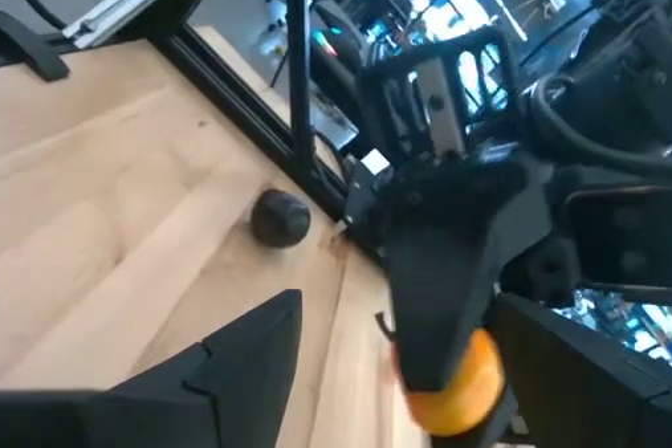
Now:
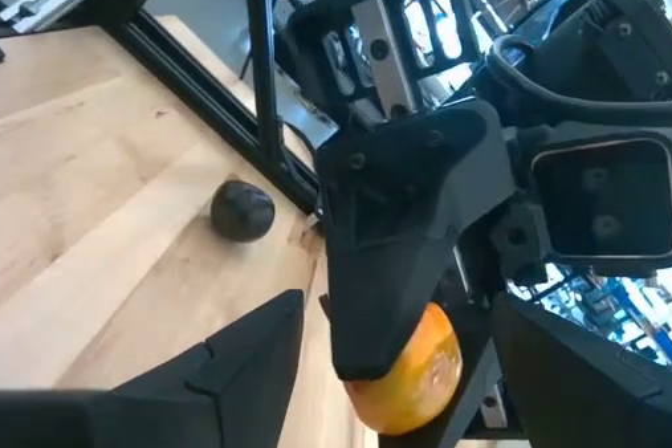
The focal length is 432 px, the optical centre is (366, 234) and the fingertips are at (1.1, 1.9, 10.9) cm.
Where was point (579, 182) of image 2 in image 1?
[610, 218]
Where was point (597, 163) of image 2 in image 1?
[626, 203]
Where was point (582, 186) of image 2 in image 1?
[612, 222]
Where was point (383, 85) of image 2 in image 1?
[438, 133]
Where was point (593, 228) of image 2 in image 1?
[621, 262]
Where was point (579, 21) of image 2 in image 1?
[617, 67]
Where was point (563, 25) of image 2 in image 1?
[600, 63]
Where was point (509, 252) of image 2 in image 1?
[542, 280]
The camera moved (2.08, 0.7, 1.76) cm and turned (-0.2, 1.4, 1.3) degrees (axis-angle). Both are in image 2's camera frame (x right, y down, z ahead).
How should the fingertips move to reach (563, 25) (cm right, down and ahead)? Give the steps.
Same point in image 1: (600, 63)
Lens distortion: small
Corrected for the turn = (600, 63) rotated by (0.2, -1.4, -1.3) degrees = (583, 58)
Disparity in y = 58 - 25 = 33 px
Pixels from centre = 58 - 234 = -176 px
Depth = (focal length * move down - pixels from centre * move ahead) / disparity = (432 * 0.7 - (-176) * 1.76) / 33 = (302.4 - (-309.76)) / 33 = 612.16 / 33 = 18.6 cm
Right of the camera: about 8.6 cm
Down from the camera: about -9.0 cm
From the fingertips = (right, down, depth) - fingertips = (8.6, -9.0, 18.6) - (1.1, 1.9, 10.9) = (7.5, -10.9, 7.7) cm
Is that point where the fingertips would close? no
